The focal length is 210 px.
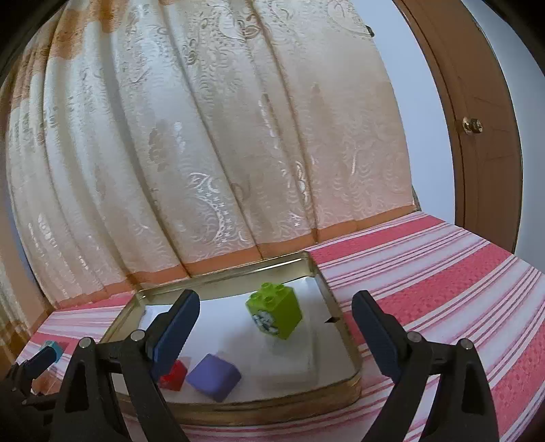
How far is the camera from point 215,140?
334 mm

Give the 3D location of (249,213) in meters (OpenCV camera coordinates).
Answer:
(-0.047, -0.039, 0.382)

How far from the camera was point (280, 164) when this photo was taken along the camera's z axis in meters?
0.338

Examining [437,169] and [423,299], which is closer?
[423,299]

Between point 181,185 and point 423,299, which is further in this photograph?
point 181,185

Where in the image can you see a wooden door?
(483, 135)

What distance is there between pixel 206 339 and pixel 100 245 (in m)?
0.336

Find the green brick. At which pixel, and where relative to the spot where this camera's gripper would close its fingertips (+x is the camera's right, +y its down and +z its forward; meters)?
(274, 311), offset (-0.002, 0.025, 0.029)

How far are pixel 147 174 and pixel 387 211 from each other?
49.2 cm

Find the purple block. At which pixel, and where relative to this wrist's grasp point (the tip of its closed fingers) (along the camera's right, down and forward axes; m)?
[214, 376], offset (-0.055, 0.091, 0.021)

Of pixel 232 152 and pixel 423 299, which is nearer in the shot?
pixel 423 299

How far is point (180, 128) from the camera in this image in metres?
0.292

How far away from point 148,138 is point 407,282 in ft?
1.542

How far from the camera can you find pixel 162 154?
0.310 metres

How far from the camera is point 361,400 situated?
118mm

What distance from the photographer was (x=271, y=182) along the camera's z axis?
0.356m

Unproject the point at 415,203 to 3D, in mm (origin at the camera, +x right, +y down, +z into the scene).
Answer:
(329, -73, 410)

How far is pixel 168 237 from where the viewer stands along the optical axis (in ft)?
1.226

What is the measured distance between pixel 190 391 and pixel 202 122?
0.375m

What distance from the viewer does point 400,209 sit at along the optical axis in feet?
1.326
